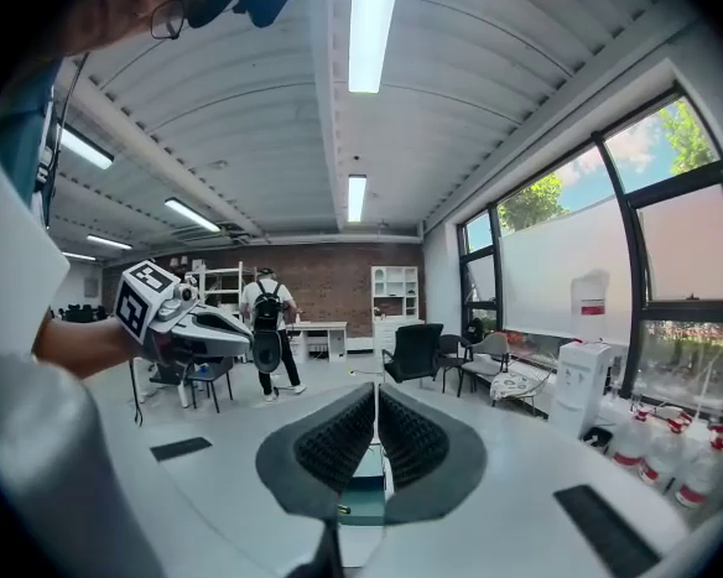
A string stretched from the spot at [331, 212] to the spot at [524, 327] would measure 160.2 in.
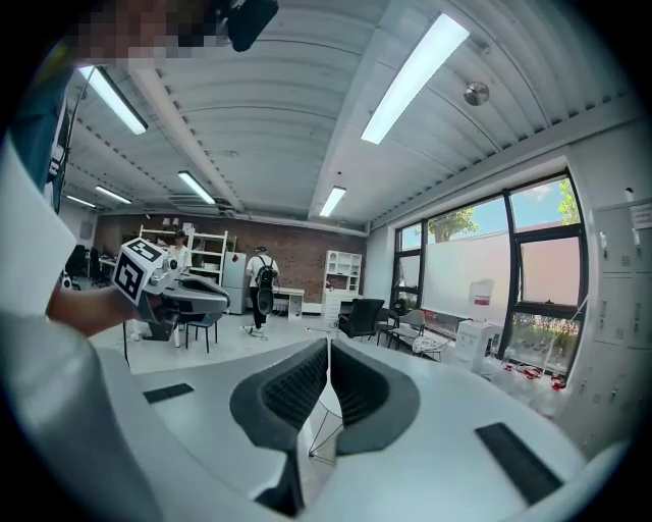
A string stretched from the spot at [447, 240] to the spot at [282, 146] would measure 134.1 in.
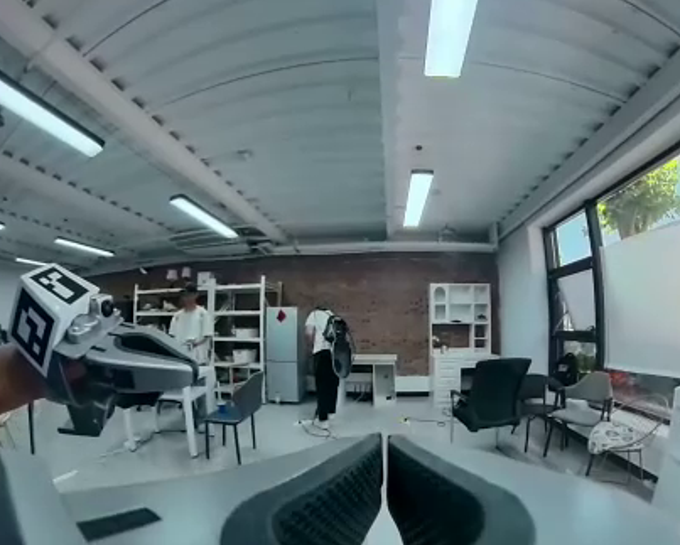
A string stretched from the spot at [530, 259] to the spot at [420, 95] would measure 114.8 in.
